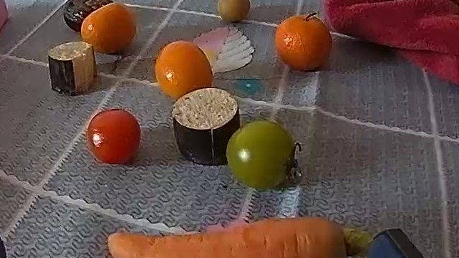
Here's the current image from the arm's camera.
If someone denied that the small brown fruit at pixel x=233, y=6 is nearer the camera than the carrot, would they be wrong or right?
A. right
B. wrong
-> A. right
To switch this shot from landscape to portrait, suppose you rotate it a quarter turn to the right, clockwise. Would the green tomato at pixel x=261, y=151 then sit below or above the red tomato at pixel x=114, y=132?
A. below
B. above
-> A. below
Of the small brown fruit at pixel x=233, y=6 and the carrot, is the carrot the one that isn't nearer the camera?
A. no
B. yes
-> A. no
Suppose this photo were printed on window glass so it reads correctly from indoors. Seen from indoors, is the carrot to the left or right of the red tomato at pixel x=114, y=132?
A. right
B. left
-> A. right
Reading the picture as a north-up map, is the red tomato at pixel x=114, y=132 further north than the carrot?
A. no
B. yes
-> B. yes
